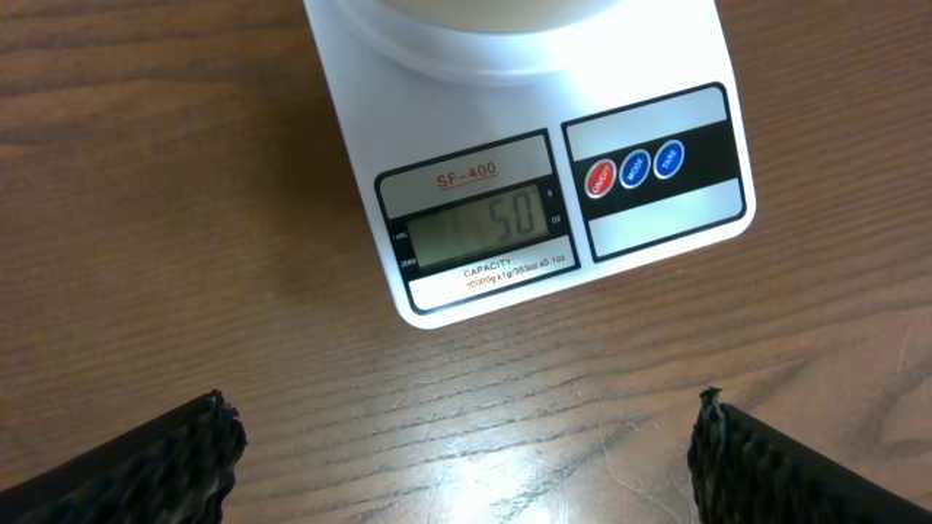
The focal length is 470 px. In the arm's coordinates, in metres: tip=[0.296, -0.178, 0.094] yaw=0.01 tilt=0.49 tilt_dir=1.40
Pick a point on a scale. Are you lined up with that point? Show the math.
Scale: pixel (548, 146)
Going straight down, the gripper lands at: (443, 350)
Error right in the picture ≈ 0.037 m
Error up in the picture ≈ 0.080 m
Picture right, in the arm's axes = (cos(yaw), sin(yaw)) = (cos(0.01), sin(0.01)) = (1.000, 0.010)
Picture up, in the arm's axes = (-sin(yaw), cos(yaw)) = (-0.010, 1.000)
Move = error right * picture right + error up * picture up = 0.037 * (1.000, 0.010) + 0.080 * (-0.010, 1.000) = (0.036, 0.080) m
Target = tip + move = (0.296, -0.178) + (0.036, 0.080) = (0.332, -0.098) m
Length of the move = sqrt(0.036^2 + 0.080^2) = 0.088 m
Lined up (within 0.02 m)? 0.088 >= 0.02, so no
